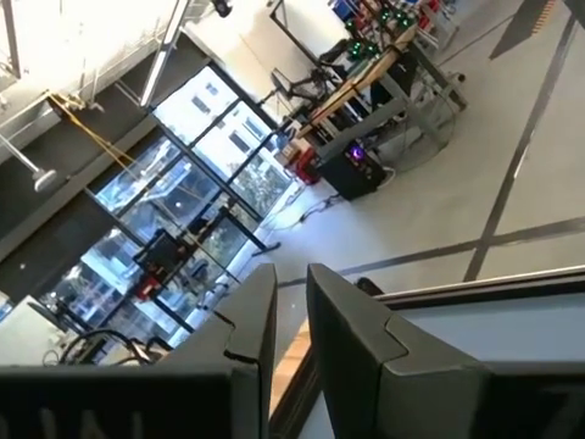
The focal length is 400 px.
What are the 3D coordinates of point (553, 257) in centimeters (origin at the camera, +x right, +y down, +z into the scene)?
(102.1, 15.0, 162.7)

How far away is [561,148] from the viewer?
209.1 centimetres

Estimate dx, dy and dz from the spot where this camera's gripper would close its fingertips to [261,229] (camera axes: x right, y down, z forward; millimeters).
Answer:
(-370, 100, 4477)

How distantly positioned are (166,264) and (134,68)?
219.0cm

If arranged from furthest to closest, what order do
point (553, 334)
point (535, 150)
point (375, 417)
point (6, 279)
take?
point (6, 279) > point (535, 150) > point (553, 334) > point (375, 417)

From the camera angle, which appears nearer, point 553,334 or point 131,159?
point 553,334

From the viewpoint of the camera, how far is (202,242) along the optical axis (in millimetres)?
4301

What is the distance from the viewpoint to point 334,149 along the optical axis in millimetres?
3664

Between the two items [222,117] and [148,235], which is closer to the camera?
[148,235]

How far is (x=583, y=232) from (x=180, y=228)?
11.552 feet

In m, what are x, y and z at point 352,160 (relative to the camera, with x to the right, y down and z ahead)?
(0.522, -0.520, 3.550)

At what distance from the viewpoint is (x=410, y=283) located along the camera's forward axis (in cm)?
221.6

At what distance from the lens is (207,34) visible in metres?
4.45

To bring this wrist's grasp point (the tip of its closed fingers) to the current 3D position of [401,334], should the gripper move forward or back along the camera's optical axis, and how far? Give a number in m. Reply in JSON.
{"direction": "back", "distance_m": 0.040}

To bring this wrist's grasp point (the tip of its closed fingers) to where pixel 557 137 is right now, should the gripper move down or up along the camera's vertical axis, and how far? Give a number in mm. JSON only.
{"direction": "up", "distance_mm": 452}

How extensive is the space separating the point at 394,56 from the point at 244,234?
2380mm

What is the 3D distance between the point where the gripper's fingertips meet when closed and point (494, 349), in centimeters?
47.1

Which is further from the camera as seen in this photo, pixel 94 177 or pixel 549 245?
pixel 94 177

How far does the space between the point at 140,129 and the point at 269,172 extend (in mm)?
1524

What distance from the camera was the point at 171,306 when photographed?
403.4 cm

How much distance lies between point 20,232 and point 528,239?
13.406 feet

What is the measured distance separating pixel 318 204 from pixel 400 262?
2.06 metres

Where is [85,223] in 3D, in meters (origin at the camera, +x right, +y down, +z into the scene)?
(-2.106, 0.043, 3.890)

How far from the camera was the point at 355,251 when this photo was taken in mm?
3024

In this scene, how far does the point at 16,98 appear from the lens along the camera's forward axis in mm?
3233

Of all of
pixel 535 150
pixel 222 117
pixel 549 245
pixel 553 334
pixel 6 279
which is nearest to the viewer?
pixel 553 334

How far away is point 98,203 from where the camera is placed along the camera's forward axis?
396.5 centimetres
